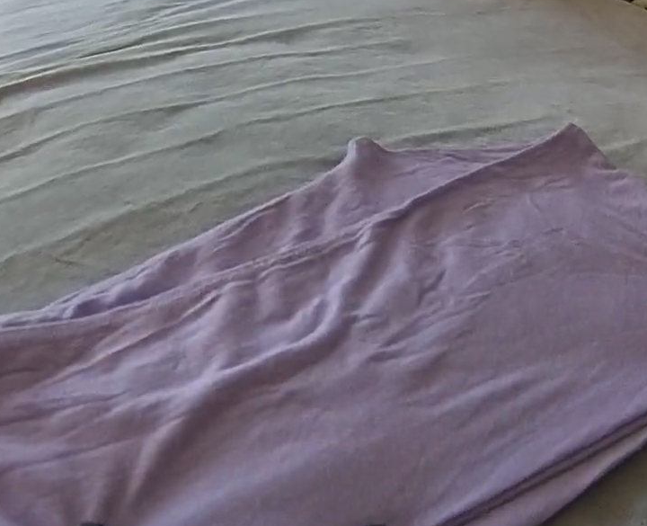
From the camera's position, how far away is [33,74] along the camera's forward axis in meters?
0.482

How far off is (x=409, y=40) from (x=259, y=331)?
414 mm

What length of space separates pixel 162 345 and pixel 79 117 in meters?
0.251

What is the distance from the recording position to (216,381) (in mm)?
189

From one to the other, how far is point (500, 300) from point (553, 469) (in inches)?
2.98

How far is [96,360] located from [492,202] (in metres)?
0.185

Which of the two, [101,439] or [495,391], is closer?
[101,439]

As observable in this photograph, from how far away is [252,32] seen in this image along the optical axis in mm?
566

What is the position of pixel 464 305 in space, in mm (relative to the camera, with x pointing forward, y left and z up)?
(234, -50, -14)

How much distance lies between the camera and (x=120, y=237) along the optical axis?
279 mm

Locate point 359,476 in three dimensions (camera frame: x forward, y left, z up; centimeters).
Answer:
(16.9, -1.0, -5.5)

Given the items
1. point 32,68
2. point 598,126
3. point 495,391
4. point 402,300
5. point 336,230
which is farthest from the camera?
point 32,68

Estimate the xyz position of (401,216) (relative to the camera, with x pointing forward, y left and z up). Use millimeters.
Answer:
(273, -32, 19)

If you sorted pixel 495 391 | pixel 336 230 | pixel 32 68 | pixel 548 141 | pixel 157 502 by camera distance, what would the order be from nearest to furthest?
1. pixel 157 502
2. pixel 495 391
3. pixel 336 230
4. pixel 548 141
5. pixel 32 68

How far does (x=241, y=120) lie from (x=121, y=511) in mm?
278

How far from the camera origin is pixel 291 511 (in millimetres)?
158

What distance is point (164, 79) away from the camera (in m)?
0.457

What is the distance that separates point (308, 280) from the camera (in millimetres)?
239

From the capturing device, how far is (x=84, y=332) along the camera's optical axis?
20.6cm

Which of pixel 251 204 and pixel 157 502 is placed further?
pixel 251 204

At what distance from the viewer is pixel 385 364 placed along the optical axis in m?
0.205

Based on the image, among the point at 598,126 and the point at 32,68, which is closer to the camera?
the point at 598,126

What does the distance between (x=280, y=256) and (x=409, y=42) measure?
1.203 feet
